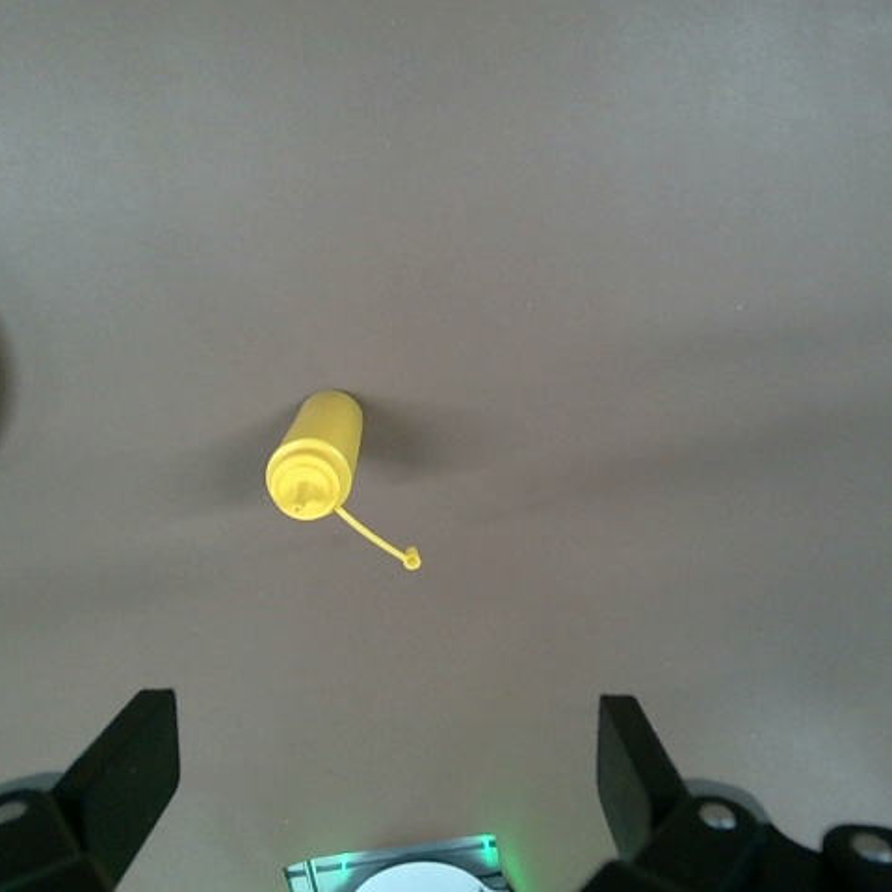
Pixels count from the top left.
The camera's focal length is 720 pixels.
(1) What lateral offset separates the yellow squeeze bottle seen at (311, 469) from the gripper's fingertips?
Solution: Roughly 2.2 inches left.
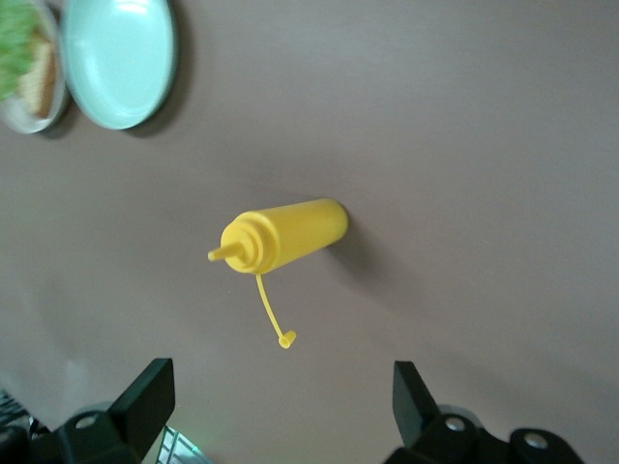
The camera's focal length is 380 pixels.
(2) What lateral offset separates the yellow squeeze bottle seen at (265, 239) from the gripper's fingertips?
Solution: Roughly 0.8 inches left.
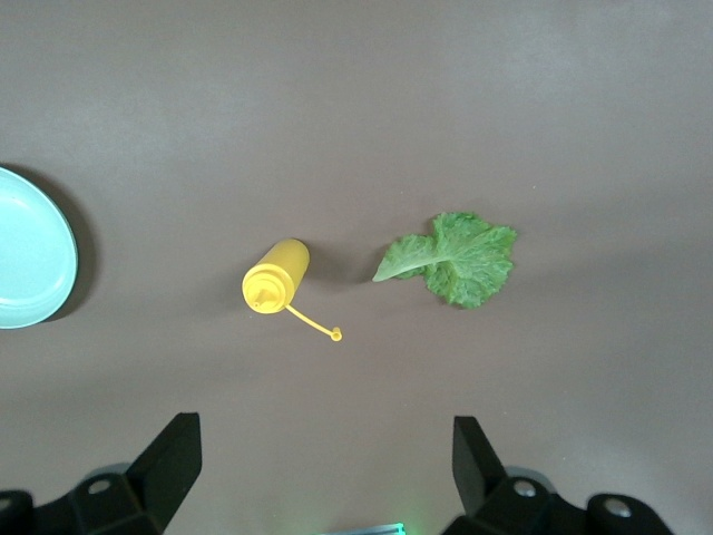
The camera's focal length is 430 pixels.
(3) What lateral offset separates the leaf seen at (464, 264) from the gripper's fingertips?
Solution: Roughly 5.4 inches right.
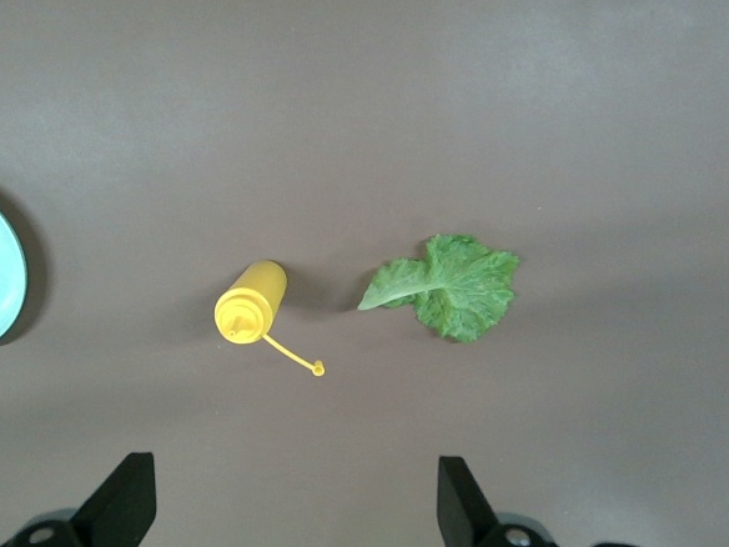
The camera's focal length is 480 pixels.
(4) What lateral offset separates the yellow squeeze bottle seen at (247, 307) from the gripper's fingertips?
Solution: Roughly 2.1 inches left.
